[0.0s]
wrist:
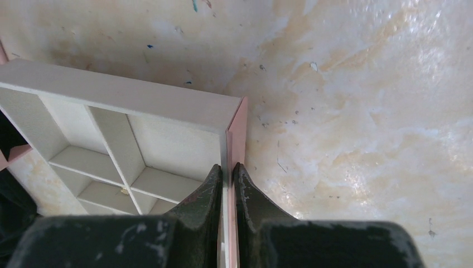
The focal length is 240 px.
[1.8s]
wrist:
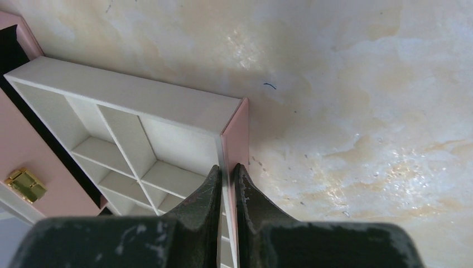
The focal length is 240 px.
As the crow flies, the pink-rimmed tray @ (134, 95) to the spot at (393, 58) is 4.9 in.
